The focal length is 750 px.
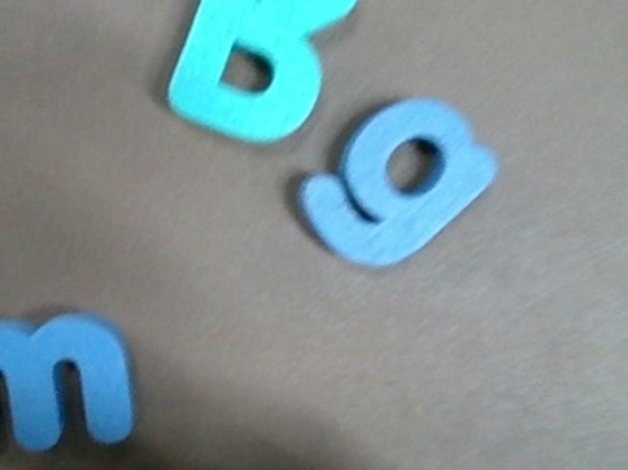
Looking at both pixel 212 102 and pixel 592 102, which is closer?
pixel 212 102

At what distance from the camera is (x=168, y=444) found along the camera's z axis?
0.143m

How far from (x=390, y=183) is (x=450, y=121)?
1.6cm

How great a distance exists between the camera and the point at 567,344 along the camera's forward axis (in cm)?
15.6

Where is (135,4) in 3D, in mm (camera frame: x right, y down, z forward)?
(-33, -43, 137)

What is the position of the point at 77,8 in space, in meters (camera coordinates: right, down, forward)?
(-0.044, -0.042, 0.136)

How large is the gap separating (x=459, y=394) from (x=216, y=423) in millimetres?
49

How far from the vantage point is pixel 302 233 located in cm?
14.5

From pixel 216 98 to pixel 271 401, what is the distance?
60mm

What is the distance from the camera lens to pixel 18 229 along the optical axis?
0.446ft

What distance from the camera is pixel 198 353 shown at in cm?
14.3

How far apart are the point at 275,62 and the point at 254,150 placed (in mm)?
17

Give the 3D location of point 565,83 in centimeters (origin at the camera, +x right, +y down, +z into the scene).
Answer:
(4.8, -2.9, 15.3)

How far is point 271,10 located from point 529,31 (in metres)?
0.051

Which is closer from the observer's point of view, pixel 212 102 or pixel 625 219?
pixel 212 102

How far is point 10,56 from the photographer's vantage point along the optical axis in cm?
13.4

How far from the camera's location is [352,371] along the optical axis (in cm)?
14.9

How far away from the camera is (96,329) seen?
0.132 metres

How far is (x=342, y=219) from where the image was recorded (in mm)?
139

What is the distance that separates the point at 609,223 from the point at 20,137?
0.380 feet
